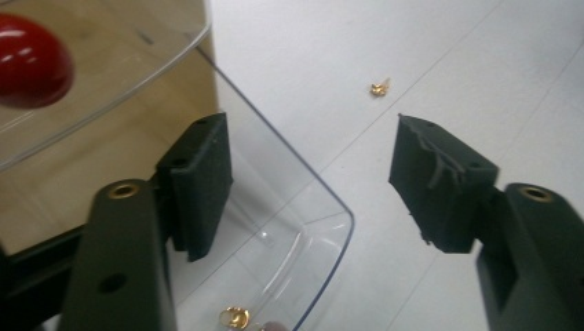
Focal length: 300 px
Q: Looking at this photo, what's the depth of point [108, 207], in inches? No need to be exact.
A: Roughly 3 inches from the viewpoint.
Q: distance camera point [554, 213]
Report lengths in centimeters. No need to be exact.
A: Maybe 7 centimeters.
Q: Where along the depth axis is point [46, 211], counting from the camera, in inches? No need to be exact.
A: I'd estimate 6 inches.
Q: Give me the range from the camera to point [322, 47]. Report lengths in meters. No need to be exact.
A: Point [322, 47] sits about 0.27 meters away.
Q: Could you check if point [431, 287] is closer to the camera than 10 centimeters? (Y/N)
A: N
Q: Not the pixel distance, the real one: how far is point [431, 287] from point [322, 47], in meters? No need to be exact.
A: Looks like 0.21 meters.
